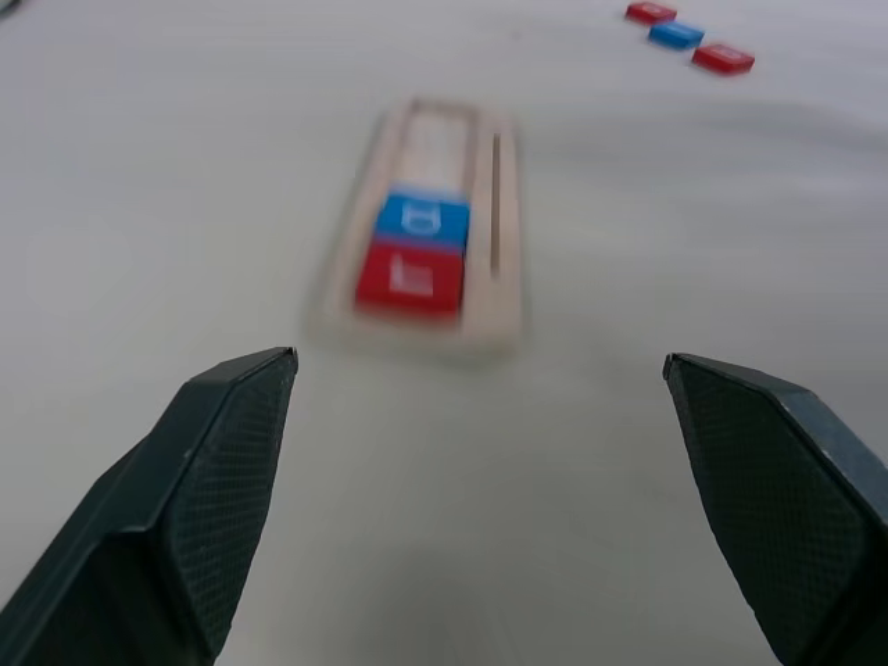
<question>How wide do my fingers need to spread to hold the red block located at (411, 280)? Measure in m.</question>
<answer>Close to 0.03 m.</answer>
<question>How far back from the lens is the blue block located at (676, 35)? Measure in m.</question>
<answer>Looks like 0.42 m.</answer>
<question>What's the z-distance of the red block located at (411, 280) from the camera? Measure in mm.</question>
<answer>About 186 mm.</answer>
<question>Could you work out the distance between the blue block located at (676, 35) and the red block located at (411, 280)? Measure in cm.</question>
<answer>About 38 cm.</answer>
